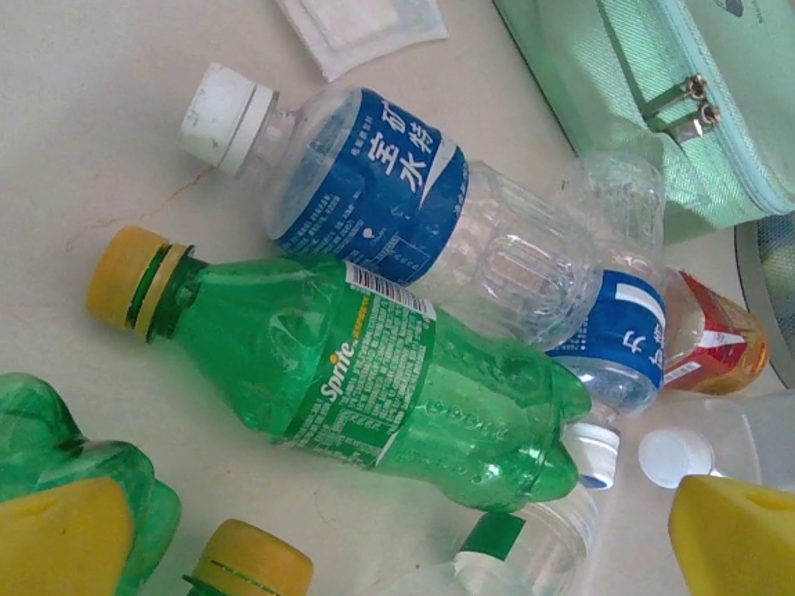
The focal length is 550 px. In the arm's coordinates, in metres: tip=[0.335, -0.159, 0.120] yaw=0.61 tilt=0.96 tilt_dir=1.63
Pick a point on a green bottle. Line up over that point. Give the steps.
Green bottle: pixel (331, 360)
Spot straight below the gripper: (203, 498)
Error right in the picture ≈ 0.013 m
Error up in the picture ≈ 0.036 m
Picture right, in the arm's axes = (cos(yaw), sin(yaw)) = (cos(0.61), sin(0.61)) = (0.820, 0.573)
Picture up, in the arm's axes = (-sin(yaw), cos(yaw)) = (-0.573, 0.820)
Move = error right × picture right + error up × picture up = 0.013 × (0.820, 0.573) + 0.036 × (-0.573, 0.820) = (-0.010, 0.037) m
Target = tip + move = (0.335, -0.159) + (-0.010, 0.037) = (0.325, -0.122) m
Length of the move = √((-0.010)² + 0.037²) = 0.038 m
Lined up already (within 0.02 m)? 0.038 ≥ 0.02, so no
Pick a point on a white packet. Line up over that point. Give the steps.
White packet: pixel (350, 17)
Spot straight below the gripper: (203, 498)
Error right in the picture ≈ 0.043 m
Error up in the picture ≈ 0.213 m
Picture right, in the arm's axes = (cos(yaw), sin(yaw)) = (cos(0.61), sin(0.61)) = (0.820, 0.573)
Picture up, in the arm's axes = (-sin(yaw), cos(yaw)) = (-0.573, 0.820)
Move = error right × picture right + error up × picture up = 0.043 × (0.820, 0.573) + 0.213 × (-0.573, 0.820) = (-0.087, 0.199) m
Target = tip + move = (0.335, -0.159) + (-0.087, 0.199) = (0.248, 0.040) m
Length of the move = √((-0.087)² + 0.199²) = 0.217 m
Lined up already (within 0.02 m)? 0.217 ≥ 0.02, so no
